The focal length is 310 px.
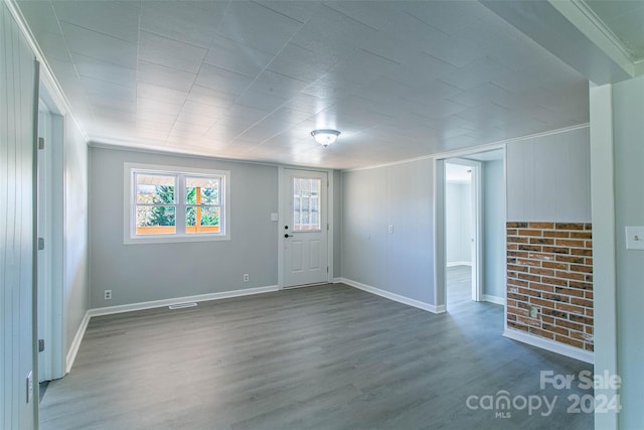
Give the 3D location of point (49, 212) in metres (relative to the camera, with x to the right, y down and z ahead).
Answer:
(-2.18, -0.02, 2.48)

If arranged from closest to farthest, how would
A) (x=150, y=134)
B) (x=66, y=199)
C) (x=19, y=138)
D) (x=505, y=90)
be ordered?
1. (x=19, y=138)
2. (x=505, y=90)
3. (x=66, y=199)
4. (x=150, y=134)

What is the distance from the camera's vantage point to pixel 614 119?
1778 mm

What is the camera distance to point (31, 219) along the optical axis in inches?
66.5

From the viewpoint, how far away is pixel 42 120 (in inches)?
96.5

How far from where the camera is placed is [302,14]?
1.37 m

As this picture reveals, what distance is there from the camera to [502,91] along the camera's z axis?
7.14ft

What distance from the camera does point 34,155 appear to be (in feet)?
5.63

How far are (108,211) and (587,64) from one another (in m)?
5.07

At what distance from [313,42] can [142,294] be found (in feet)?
14.1

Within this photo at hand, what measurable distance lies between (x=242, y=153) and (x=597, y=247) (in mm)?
4039

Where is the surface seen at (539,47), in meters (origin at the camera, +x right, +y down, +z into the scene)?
(1.13, -0.86, 1.60)

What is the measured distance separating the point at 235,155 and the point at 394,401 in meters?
3.80

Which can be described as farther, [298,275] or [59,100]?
[298,275]

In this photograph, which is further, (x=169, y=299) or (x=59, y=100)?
(x=169, y=299)

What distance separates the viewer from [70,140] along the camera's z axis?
113 inches

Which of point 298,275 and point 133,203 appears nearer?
point 133,203

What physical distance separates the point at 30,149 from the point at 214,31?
1186 millimetres

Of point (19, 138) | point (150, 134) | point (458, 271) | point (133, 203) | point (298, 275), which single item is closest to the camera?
point (19, 138)

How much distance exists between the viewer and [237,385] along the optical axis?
8.22 ft

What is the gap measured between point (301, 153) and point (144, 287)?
117 inches

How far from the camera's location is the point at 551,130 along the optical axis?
3.17m

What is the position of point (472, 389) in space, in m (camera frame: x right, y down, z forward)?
(1.19, 1.38, 2.45)
